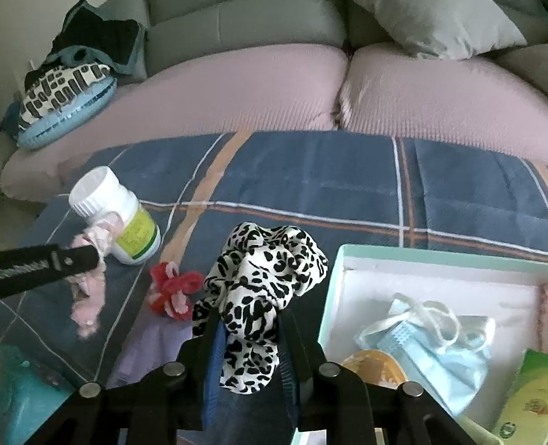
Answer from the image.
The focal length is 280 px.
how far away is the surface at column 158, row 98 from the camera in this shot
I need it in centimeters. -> Looks like 60.7 cm.
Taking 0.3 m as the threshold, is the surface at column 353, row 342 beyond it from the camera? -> No.
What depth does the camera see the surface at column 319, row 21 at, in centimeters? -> I'd say 68.7 cm.
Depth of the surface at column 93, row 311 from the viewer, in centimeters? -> The camera is 16.0 cm from the surface at column 93, row 311.
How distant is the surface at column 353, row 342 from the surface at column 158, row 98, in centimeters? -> It's about 68.1 cm.
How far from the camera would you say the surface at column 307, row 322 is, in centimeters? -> 19.0 cm, roughly.
